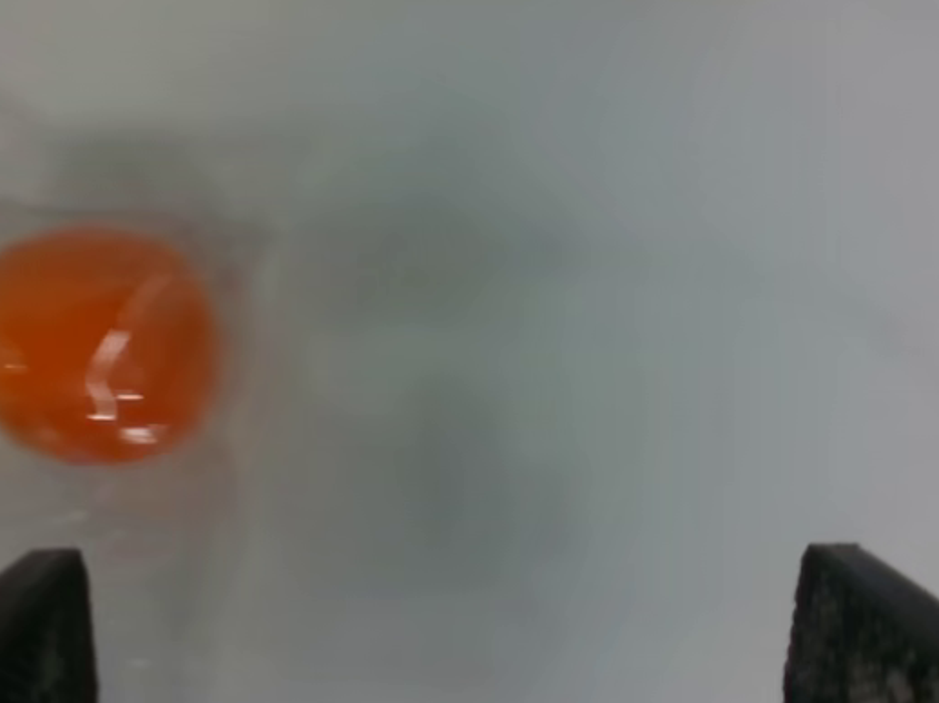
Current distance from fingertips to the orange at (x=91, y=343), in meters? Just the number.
0.233
